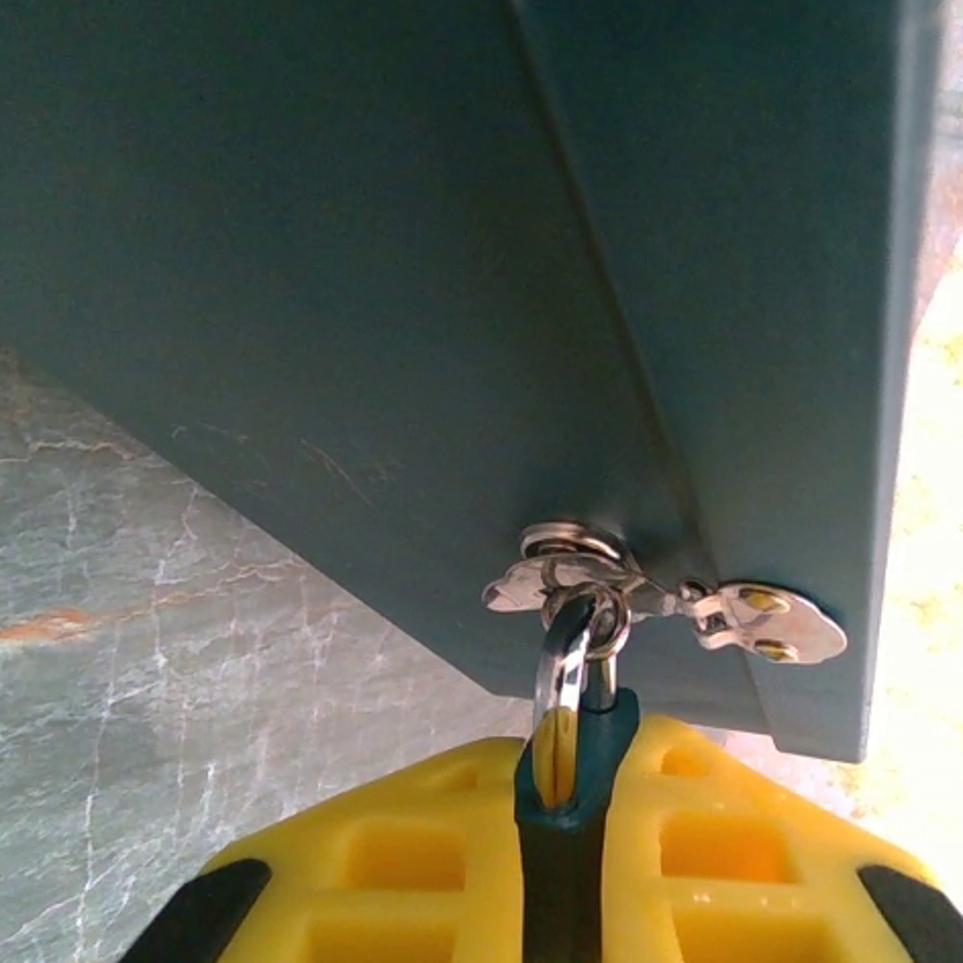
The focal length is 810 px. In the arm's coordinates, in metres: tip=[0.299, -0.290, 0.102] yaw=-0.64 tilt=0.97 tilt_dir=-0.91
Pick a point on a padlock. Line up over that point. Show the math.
Padlock: at (570, 853)
Going straight down, the gripper lands at: (133, 499)
Gap right in the image ≈ -0.013 m (measured in the arm's xy plane; from this camera angle, the point appears right of the landing spot)
Gap up in the image ≈ 0.014 m (measured in the arm's xy plane; from this camera angle, the point appears below the landing spot)
Image right, in the arm's axes = (cos(yaw), sin(yaw)) = (cos(-0.64), sin(-0.64)) = (0.802, -0.597)
Image up, in the arm's axes = (-sin(yaw), cos(yaw)) = (0.597, 0.802)
Move = gap right × image right + gap up × image up = -0.013 × (0.802, -0.597) + 0.014 × (0.597, 0.802) = (-0.002, 0.019) m
New position = tip + move = (0.299, -0.290) + (-0.002, 0.019) = (0.297, -0.271) m
Length of the move = √((-0.002)² + 0.019²) = 0.019 m
Lined up before moving (within 0.02 m)? 0.019 < 0.02, so yes
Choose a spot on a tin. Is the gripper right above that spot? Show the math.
Tin: at (315, 292)
Going straight down, the gripper lands at: (133, 499)
Gap right in the image ≈ -0.004 m
Gap up in the image ≈ 0.058 m
Image right, in the arm's axes = (cos(yaw), sin(yaw)) = (cos(-0.64), sin(-0.64)) = (0.802, -0.597)
Image up, in the arm's axes = (-sin(yaw), cos(yaw)) = (0.597, 0.802)
Move = gap right × image right + gap up × image up = -0.004 × (0.802, -0.597) + 0.058 × (0.597, 0.802) = (0.031, 0.049) m
New position = tip + move = (0.299, -0.290) + (0.031, 0.049) = (0.330, -0.241) m
Length of the move = √(0.031² + 0.049²) = 0.058 m
Lined up (within 0.02 m)? 0.058 ≥ 0.02, so no
